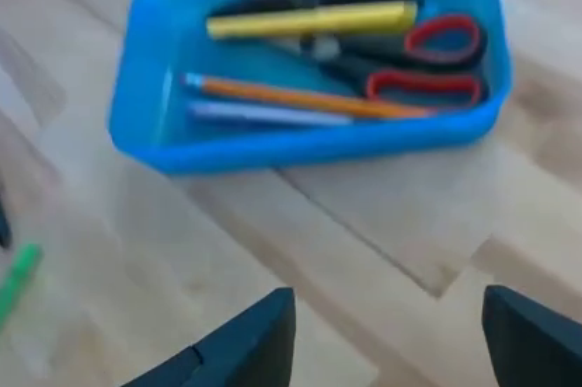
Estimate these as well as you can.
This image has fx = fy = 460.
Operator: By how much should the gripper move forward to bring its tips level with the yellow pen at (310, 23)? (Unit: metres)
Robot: Approx. 0.21 m.
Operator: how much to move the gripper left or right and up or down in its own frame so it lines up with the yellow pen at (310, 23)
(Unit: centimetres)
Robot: The gripper should go 4 cm left and 8 cm up.
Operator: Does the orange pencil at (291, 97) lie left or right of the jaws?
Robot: For the orange pencil at (291, 97), it's left.
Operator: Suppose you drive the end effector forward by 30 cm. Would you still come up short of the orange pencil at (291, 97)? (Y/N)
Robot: N
